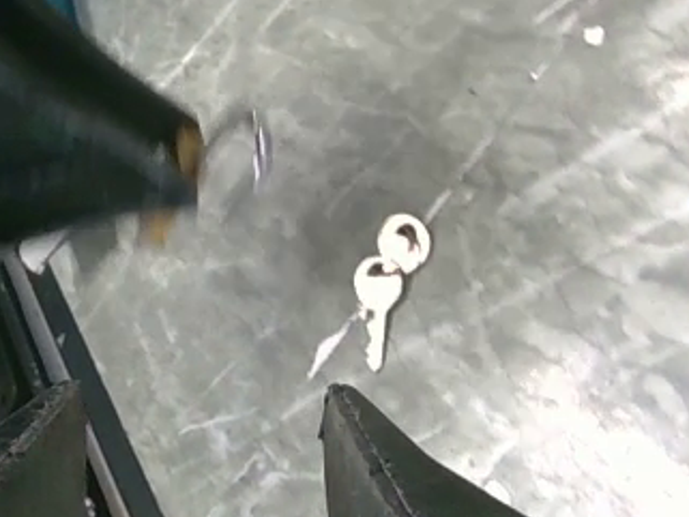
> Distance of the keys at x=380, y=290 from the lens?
30.4cm.
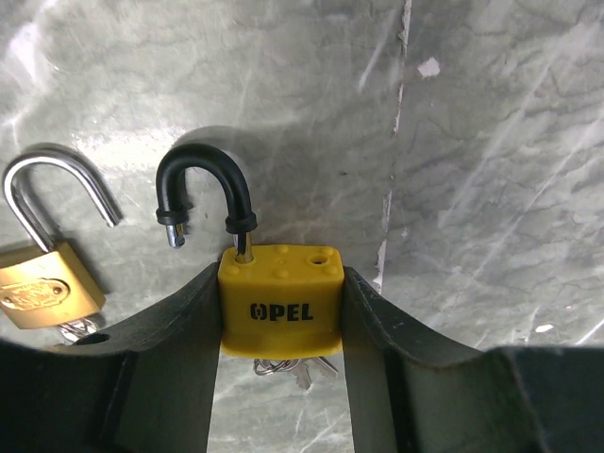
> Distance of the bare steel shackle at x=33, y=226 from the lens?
13.6cm.
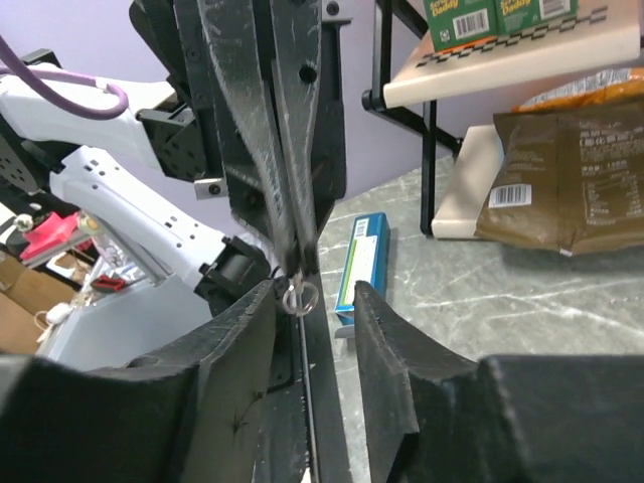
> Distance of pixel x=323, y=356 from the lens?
49.7cm.
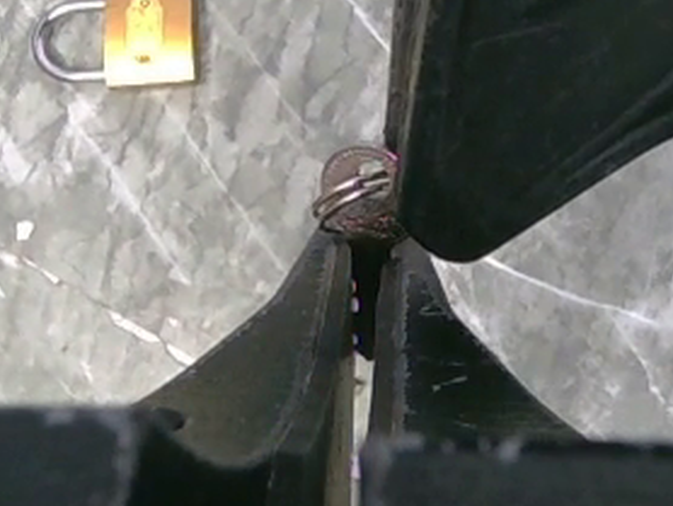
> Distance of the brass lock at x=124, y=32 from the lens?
33.1cm.
